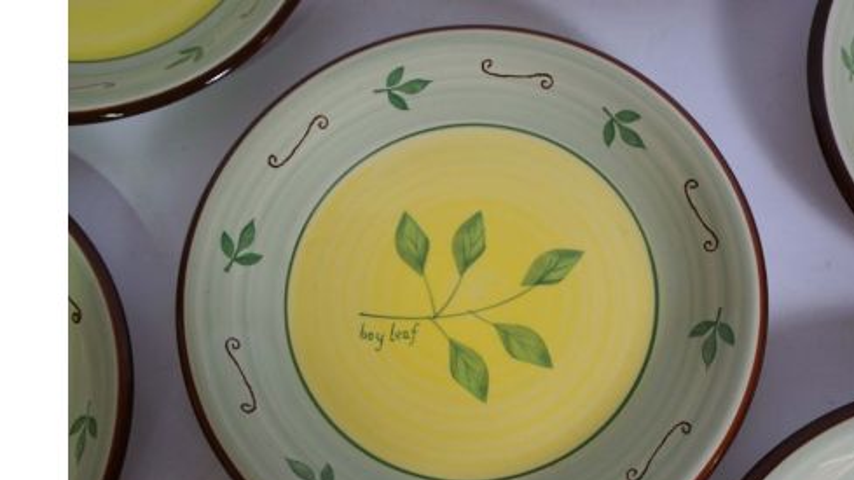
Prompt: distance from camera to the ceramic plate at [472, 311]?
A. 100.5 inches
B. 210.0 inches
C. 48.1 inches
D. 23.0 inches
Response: D. 23.0 inches

